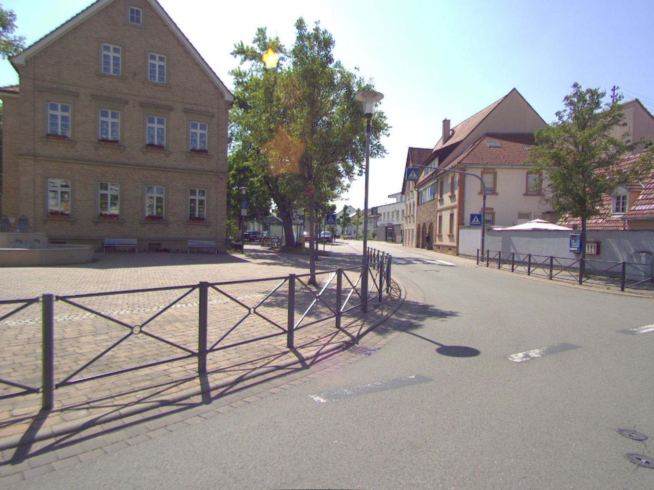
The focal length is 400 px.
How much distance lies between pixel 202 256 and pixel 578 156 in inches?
674

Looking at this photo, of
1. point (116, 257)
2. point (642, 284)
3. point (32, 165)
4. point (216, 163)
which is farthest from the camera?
point (216, 163)

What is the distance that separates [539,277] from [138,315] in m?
14.8

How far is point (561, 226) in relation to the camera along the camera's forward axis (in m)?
23.5

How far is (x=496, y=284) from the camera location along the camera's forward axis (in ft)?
44.0

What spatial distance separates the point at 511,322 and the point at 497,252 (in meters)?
19.2

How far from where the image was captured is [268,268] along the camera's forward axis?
15575mm

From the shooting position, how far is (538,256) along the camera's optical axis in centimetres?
2179

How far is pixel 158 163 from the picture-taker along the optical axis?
2449 centimetres

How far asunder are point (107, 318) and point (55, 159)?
2003 cm

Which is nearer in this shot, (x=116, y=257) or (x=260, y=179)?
(x=116, y=257)

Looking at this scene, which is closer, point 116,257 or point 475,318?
point 475,318

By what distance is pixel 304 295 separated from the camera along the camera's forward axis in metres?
9.87

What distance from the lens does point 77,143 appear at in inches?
889

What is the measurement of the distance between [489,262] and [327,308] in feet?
56.5

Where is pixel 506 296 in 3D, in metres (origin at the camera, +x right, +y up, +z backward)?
(4.81, -1.33, -10.89)

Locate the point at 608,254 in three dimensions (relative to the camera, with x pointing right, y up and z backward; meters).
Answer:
(12.17, -0.41, -17.65)

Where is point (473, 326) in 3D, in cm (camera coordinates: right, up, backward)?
(267, -143, -736)

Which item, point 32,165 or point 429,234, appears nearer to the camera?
point 32,165

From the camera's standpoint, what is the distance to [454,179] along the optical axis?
3362 cm

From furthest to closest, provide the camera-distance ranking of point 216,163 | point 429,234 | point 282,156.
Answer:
point 429,234, point 216,163, point 282,156

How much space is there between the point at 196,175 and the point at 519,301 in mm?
21004

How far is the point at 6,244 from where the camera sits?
15.6 metres
